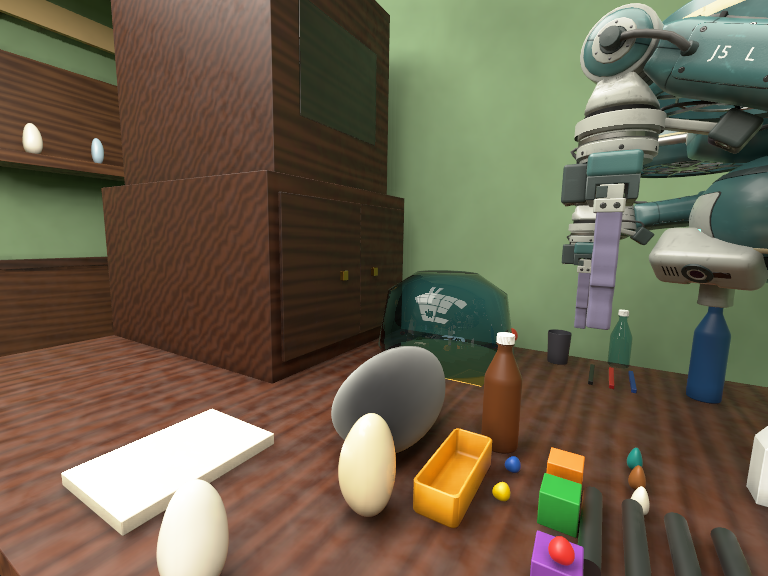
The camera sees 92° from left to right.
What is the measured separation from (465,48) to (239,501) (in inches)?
63.94

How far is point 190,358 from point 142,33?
3.588 feet

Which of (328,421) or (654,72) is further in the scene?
(328,421)

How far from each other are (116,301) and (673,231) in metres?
1.68

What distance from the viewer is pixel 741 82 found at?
0.26 meters

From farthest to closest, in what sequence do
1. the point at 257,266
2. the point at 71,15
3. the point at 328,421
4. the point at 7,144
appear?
the point at 71,15
the point at 7,144
the point at 257,266
the point at 328,421

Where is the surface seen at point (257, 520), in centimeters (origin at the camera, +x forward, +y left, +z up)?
(51.6, 17.7, -32.5)

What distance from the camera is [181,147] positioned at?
1195mm

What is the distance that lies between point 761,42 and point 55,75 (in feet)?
10.02

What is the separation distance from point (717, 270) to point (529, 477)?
0.43m

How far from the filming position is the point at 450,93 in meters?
1.49

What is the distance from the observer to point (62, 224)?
2.25 metres

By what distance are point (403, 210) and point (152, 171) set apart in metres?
0.92

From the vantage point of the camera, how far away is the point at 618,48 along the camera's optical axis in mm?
304

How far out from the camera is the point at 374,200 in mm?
1340

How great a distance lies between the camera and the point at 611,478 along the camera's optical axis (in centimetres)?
62.1

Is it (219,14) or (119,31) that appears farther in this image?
(119,31)

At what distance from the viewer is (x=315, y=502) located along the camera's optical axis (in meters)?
0.55

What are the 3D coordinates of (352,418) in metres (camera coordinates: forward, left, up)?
(0.602, 0.051, -0.212)

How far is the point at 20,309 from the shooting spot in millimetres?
2071

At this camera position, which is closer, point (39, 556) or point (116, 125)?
point (39, 556)

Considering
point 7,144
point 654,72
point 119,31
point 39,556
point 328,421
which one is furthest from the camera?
point 7,144

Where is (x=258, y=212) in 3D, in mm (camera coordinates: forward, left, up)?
(945, 321, 193)
